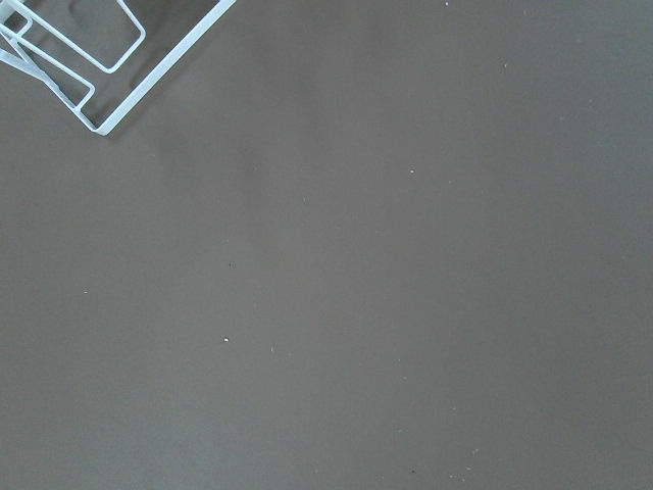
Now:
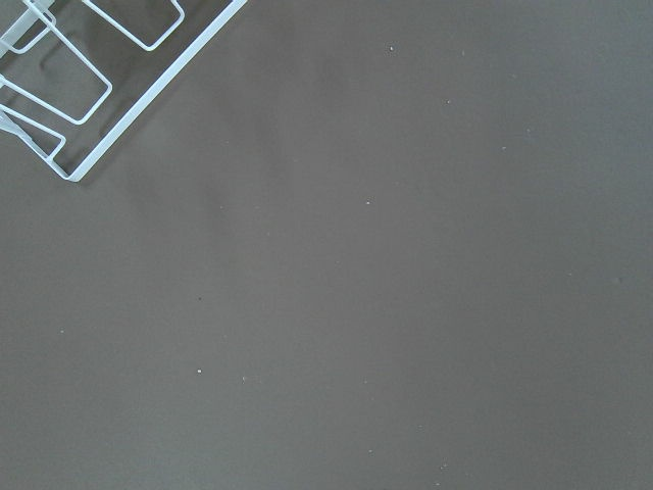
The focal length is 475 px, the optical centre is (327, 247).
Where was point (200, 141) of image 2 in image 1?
[236, 97]
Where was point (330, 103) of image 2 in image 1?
[377, 62]
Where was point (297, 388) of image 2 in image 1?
[327, 362]
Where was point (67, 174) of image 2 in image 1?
[95, 126]
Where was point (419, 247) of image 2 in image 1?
[465, 221]
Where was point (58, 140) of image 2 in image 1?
[87, 89]
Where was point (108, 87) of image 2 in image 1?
[141, 33]
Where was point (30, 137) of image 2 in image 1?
[56, 85]
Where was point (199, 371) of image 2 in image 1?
[226, 339]
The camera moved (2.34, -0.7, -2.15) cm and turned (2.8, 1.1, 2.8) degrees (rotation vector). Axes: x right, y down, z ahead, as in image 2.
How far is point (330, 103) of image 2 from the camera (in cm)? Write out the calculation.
Same point in image 1: (377, 62)
Lens distortion: small
Corrected for the turn = (377, 62) rotated by (-2.8, -1.1, -2.8) degrees = (359, 87)
Parallax in x = 359 − 330 = 29 px
Pixels from centre = 359 − 327 = 32 px
Depth = (focal length × move right − pixels from centre × move ahead) ÷ parallax = (475 × 2.34 − 32 × (-2.15)) ÷ 29 = (1111.5 − (-68.8)) ÷ 29 = 1180.3 ÷ 29 = 40.7 cm
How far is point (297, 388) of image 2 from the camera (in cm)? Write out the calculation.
Same point in image 1: (327, 362)
Lens distortion: small
Corrected for the turn = (327, 362) rotated by (-2.8, -1.1, -2.8) degrees = (324, 387)
Parallax in x = 324 − 297 = 27 px
Pixels from centre = 324 − 327 = -3 px
Depth = (focal length × move right − pixels from centre × move ahead) ÷ parallax = (475 × 2.34 − (-3) × (-2.15)) ÷ 27 = (1111.5 − 6.45) ÷ 27 = 1105.05 ÷ 27 = 40.9 cm
